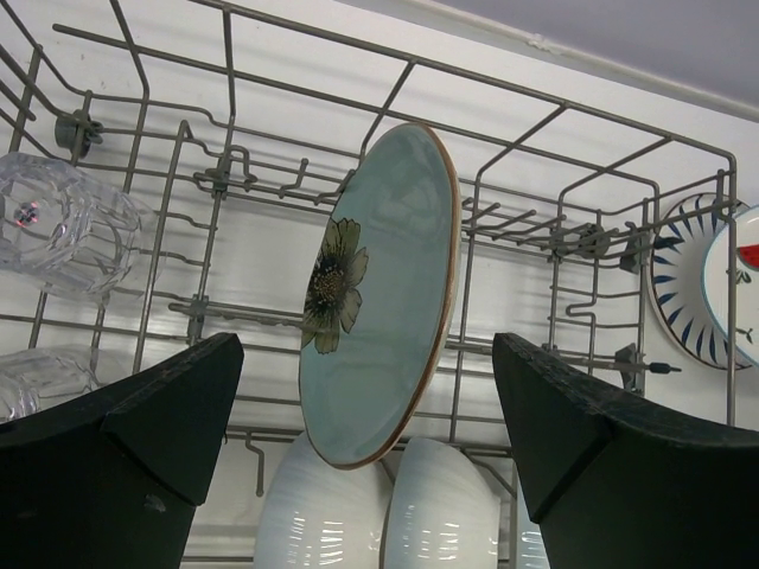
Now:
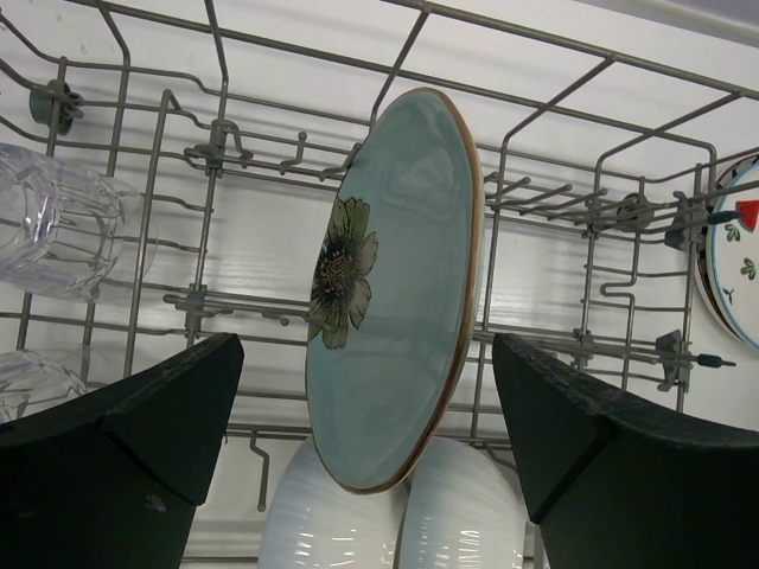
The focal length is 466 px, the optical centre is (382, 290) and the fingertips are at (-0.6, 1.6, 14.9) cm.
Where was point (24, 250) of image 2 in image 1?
[59, 251]
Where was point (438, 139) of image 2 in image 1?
[423, 167]
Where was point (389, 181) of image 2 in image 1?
[378, 205]
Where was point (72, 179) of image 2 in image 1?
[103, 193]
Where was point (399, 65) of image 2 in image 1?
[387, 106]
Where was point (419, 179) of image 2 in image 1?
[405, 203]
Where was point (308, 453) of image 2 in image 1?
[302, 446]
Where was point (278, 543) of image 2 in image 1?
[274, 526]
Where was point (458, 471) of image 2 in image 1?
[437, 462]
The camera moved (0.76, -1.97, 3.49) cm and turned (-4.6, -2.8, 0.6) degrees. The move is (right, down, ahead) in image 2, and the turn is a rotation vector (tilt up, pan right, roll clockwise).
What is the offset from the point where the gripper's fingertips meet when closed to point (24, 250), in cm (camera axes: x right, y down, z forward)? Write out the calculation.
Same point in image 1: (59, 251)
Lens distortion: small
With the camera's turn undone = (59, 251) rotated by (4.6, 2.8, -0.6) degrees = (88, 218)
Parallax in x = 88 - 24 = 64 px
Pixels from centre = 88 - 382 = -294 px
Depth = (focal length * move right - pixels from centre * move ahead) / parallax = (466 * 0.76 - (-294) * 3.49) / 64 = (354.16 - (-1026.06)) / 64 = 1380.22 / 64 = 21.6 cm
Right of the camera ~ -16.9 cm
Down from the camera ~ -1.9 cm
From the fingertips = (right, down, depth) - fingertips = (-16.9, -1.9, 21.6) - (-0.6, 1.6, 14.9) = (-16.3, -3.5, 6.7) cm
If I closed now, would that point be between the fingertips? no
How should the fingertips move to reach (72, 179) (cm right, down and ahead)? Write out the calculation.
Same point in image 1: (103, 193)
Lens distortion: small
With the camera's turn undone = (103, 193) rotated by (4.6, 2.8, -0.6) degrees = (127, 159)
Parallax in x = 127 - 72 = 55 px
Pixels from centre = 127 - 382 = -255 px
Depth = (focal length * move right - pixels from centre * move ahead) / parallax = (466 * 0.76 - (-255) * 3.49) / 55 = (354.16 - (-889.95)) / 55 = 1244.11 / 55 = 22.6 cm
Right of the camera ~ -15.3 cm
Down from the camera ~ -5.5 cm
From the fingertips = (right, down, depth) - fingertips = (-15.3, -5.5, 22.6) - (-0.6, 1.6, 14.9) = (-14.7, -7.1, 7.7) cm
If I closed now, would that point be between the fingertips? no
